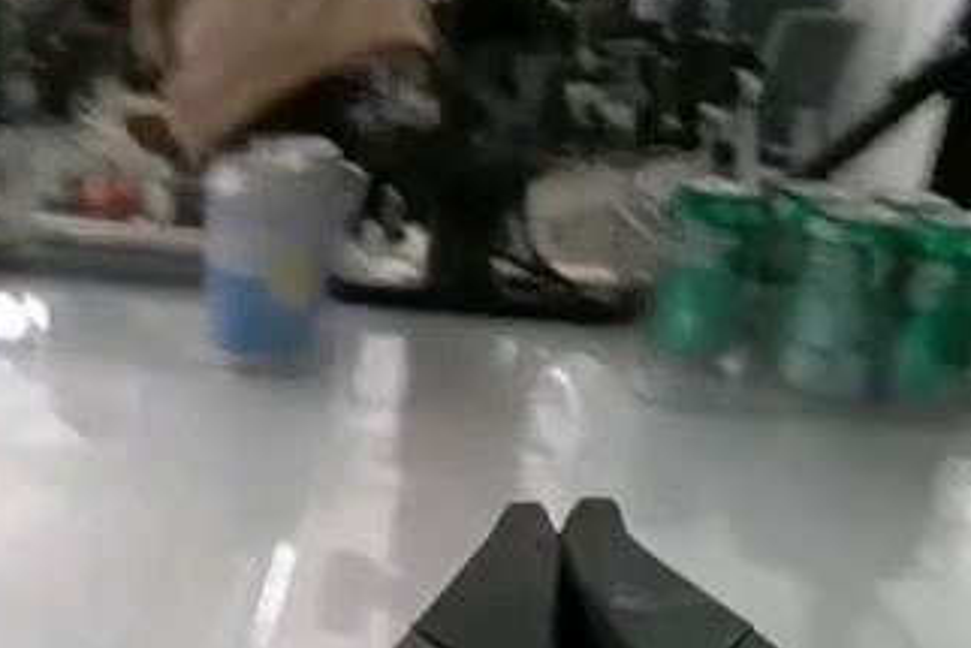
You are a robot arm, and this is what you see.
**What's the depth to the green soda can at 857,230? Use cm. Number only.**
62

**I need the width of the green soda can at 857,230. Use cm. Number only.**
6

